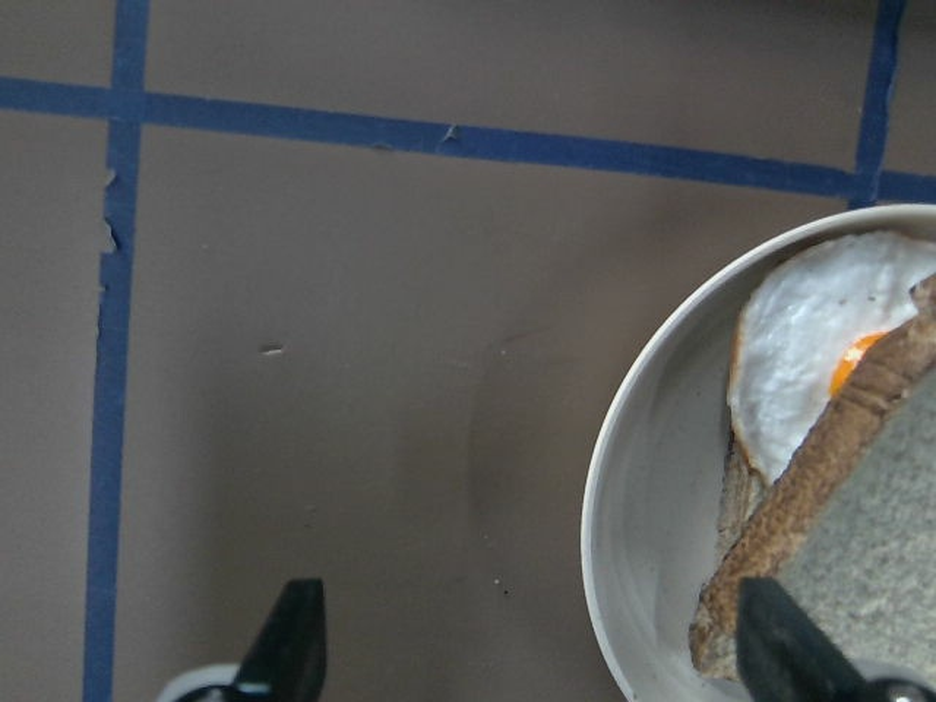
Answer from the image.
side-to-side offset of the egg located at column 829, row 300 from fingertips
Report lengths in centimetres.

right: 9.2 cm

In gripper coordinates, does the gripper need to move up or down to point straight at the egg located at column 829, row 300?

up

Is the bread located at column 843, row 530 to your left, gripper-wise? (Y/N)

N

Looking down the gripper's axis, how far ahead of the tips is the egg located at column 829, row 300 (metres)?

around 0.043 m

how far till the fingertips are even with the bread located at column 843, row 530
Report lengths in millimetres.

around 25 mm

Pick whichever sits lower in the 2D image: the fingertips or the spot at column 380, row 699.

the spot at column 380, row 699

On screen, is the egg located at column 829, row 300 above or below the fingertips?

above

